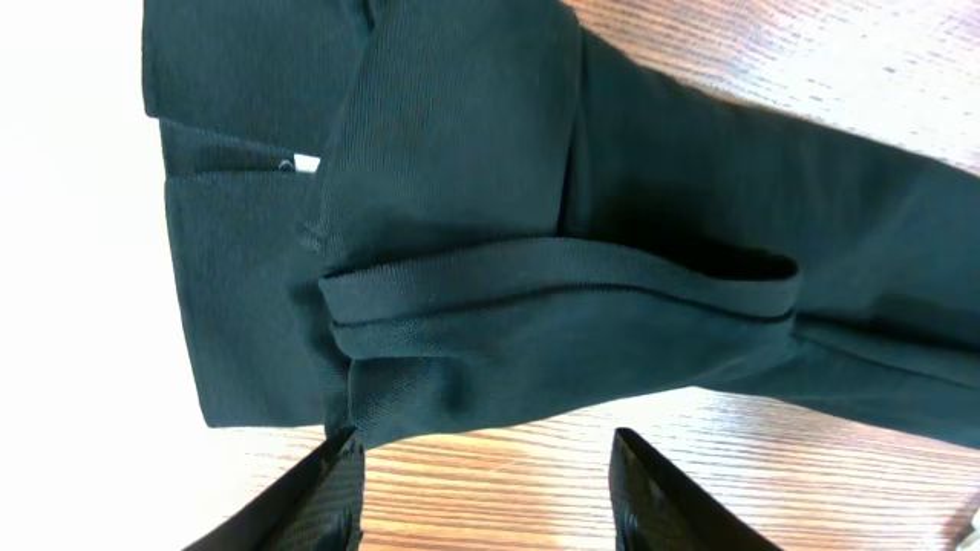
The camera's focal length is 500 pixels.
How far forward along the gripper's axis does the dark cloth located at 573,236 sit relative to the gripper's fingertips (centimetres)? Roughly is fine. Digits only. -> 9
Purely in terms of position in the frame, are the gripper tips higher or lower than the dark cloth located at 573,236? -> Lower.
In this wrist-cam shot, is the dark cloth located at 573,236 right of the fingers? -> Yes.
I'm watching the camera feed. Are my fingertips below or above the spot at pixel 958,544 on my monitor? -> Above.
